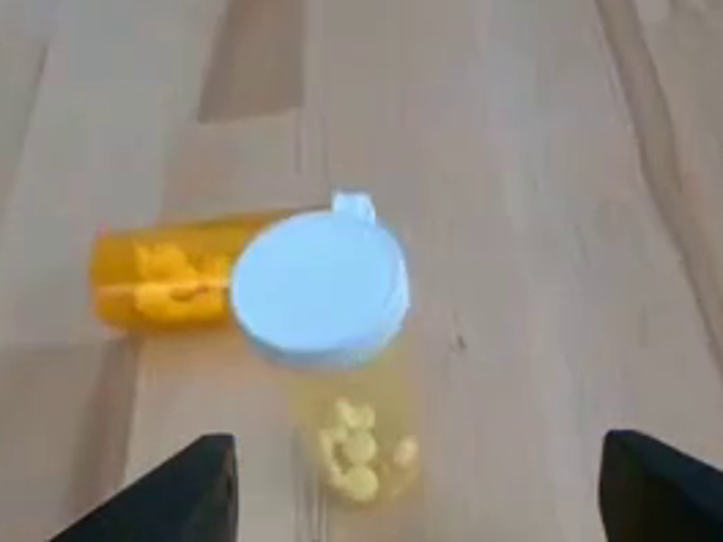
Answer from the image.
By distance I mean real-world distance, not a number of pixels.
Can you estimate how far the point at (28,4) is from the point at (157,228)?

0.136 m

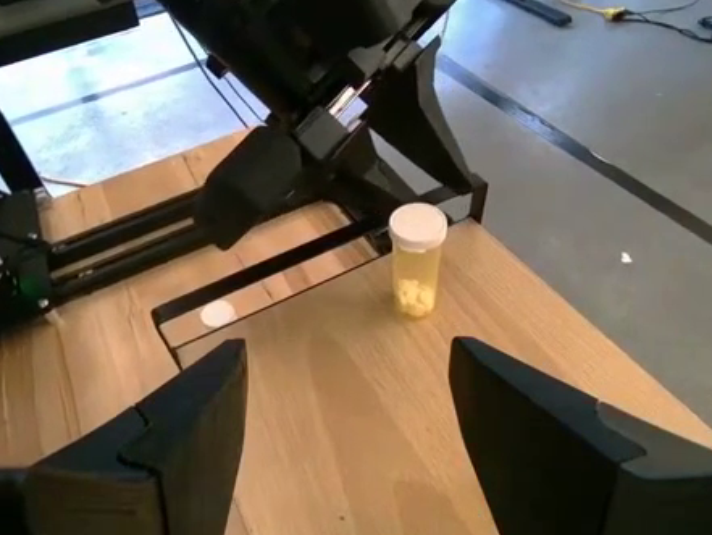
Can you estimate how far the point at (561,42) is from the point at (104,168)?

2.153 m

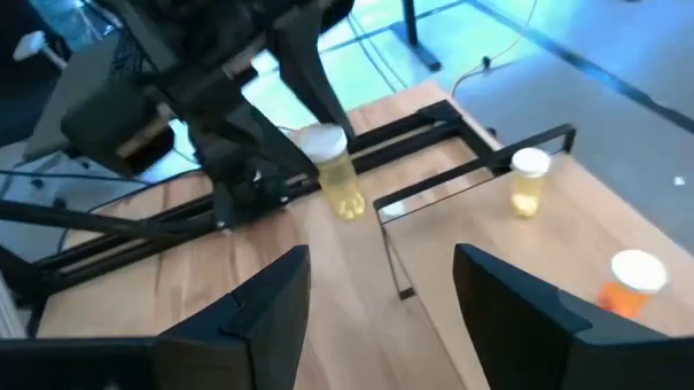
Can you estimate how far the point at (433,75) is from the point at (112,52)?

1.719 m

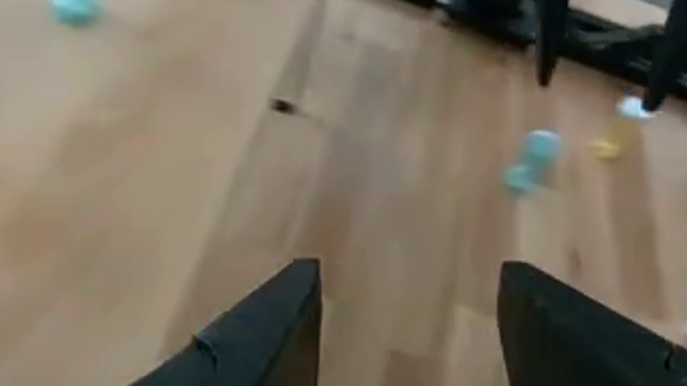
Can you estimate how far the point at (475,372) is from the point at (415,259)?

0.092 m

